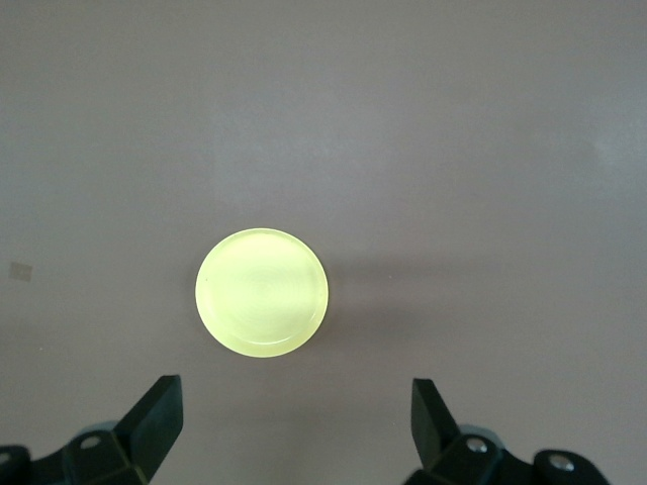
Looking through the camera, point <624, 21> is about 21 inches away.
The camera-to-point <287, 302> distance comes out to 22 inches.
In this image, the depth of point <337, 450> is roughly 23 inches.
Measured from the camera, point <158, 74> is 21 inches away.
